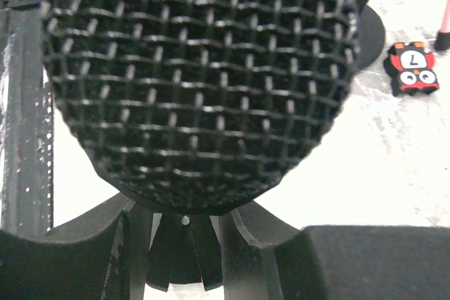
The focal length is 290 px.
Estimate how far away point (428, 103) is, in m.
0.374
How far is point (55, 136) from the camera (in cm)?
39.1
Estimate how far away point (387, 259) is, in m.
0.031
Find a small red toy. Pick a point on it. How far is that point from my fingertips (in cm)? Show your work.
Where the fingertips would meet: pixel (186, 177), depth ≈ 14.9 cm
Small red toy: pixel (409, 63), depth ≈ 37.1 cm
Ahead = object depth - fingertip depth = 37.1 - 14.9 = 22.2 cm
Right of the fingertips ≈ 27.8 cm
Down from the fingertips ≈ -11.9 cm
Total distance = sqrt(ahead^2 + right^2 + down^2) = sqrt(22.2^2 + 27.8^2 + (-11.9)^2) = 37.5 cm
